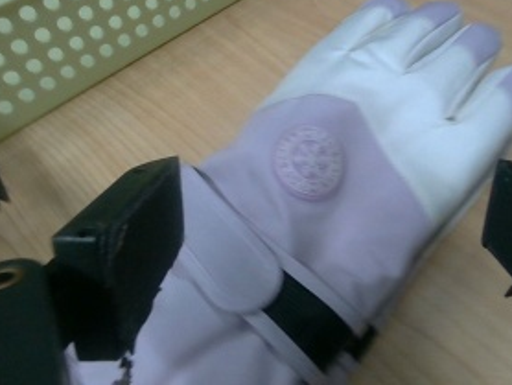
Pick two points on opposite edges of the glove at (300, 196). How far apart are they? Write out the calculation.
Real span ≈ 8.7 cm
Edges: (228, 145), (409, 273)
Span in the image = √((409 - 228)² + (273 - 145)²) = 222 px
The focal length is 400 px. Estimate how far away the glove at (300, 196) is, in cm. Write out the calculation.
Distance = focal length · real span / span in the image = 400 · 8.7 / 222 = 15.7 cm
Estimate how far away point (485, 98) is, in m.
0.175
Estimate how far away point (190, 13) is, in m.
0.318
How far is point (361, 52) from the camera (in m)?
0.187
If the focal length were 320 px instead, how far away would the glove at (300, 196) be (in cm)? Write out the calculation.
Distance = focal length · real span / span in the image = 320 · 8.7 / 222 = 12.5 cm
